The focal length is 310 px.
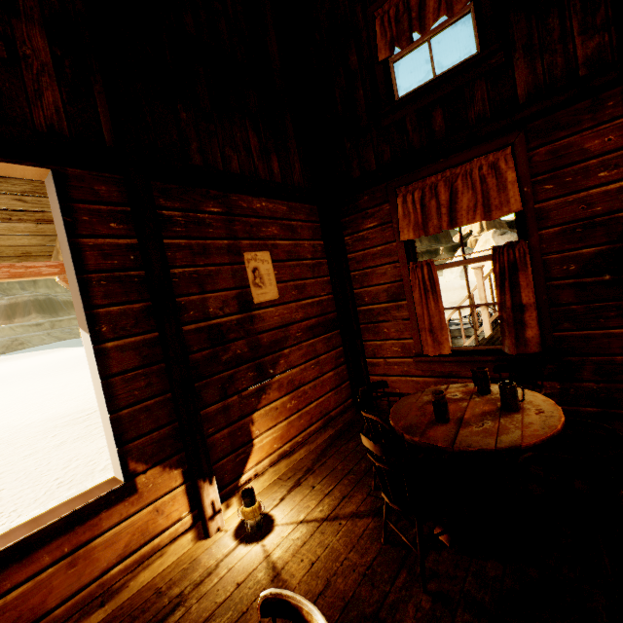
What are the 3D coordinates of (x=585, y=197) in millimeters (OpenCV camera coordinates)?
(2438, -1018, 2771)

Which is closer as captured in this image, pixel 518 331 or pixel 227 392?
pixel 227 392

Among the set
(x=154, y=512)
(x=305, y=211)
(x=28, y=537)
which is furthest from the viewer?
(x=305, y=211)

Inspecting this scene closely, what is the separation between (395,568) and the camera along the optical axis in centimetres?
199

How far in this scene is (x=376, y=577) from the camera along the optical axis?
1.95m

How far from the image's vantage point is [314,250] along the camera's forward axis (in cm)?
419

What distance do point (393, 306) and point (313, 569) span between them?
289cm

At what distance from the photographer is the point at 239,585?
81.9 inches

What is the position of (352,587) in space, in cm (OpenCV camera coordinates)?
(25, 170, 192)

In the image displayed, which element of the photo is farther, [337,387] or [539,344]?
[337,387]

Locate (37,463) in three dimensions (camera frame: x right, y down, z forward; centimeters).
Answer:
(-533, 296, 605)

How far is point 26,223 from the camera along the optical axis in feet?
10.4

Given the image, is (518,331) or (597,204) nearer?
(597,204)

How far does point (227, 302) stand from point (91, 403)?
10.4 meters

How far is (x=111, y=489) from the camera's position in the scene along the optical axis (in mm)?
2162

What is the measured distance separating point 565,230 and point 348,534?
128 inches

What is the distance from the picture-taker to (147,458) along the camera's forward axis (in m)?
2.36

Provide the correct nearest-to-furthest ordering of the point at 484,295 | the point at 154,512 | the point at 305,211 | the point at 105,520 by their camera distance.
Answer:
the point at 105,520 < the point at 154,512 < the point at 305,211 < the point at 484,295

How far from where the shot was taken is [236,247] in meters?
3.20

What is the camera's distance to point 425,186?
359 centimetres

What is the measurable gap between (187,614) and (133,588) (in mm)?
526

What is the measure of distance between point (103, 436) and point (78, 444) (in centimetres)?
47

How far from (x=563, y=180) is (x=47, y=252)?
558cm
